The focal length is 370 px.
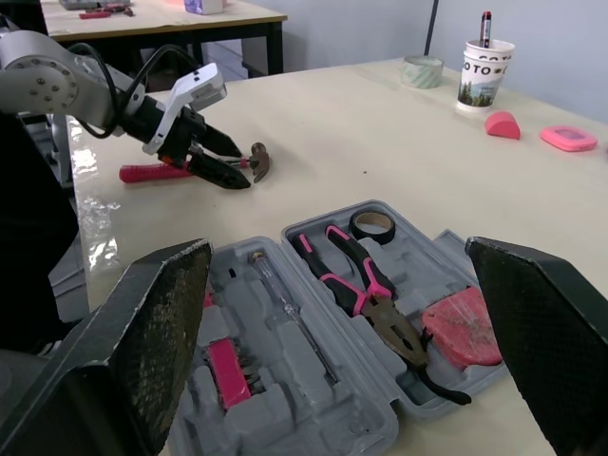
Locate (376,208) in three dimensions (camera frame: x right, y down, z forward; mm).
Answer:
(72, -20, 370)

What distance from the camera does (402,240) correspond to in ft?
1.118

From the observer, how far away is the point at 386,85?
738 millimetres

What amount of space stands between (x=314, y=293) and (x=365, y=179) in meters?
0.204

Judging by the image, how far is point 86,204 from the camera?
417 millimetres

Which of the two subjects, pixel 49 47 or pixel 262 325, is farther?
pixel 49 47

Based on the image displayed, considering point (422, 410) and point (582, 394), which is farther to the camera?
point (422, 410)

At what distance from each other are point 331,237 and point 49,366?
0.944 ft

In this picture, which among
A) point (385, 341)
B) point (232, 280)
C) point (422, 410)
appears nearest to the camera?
point (422, 410)

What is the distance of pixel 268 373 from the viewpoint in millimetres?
243

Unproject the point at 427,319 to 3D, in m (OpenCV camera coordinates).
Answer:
(0.088, 0.065, 0.267)

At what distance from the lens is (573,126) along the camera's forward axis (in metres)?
0.581

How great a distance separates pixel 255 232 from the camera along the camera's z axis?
0.367 m

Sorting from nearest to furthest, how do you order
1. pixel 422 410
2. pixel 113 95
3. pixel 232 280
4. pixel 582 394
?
pixel 582 394 → pixel 422 410 → pixel 232 280 → pixel 113 95

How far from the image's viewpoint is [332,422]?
0.221 meters

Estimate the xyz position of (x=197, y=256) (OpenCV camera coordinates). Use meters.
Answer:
(-0.027, 0.007, 0.093)

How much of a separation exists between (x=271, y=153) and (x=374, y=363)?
0.328 m

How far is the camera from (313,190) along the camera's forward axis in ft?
1.398

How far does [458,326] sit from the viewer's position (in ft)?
0.858

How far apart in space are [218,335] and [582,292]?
0.753 feet

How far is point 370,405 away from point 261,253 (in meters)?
0.155

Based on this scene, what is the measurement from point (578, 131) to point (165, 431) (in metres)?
0.671

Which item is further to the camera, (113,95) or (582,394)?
(113,95)
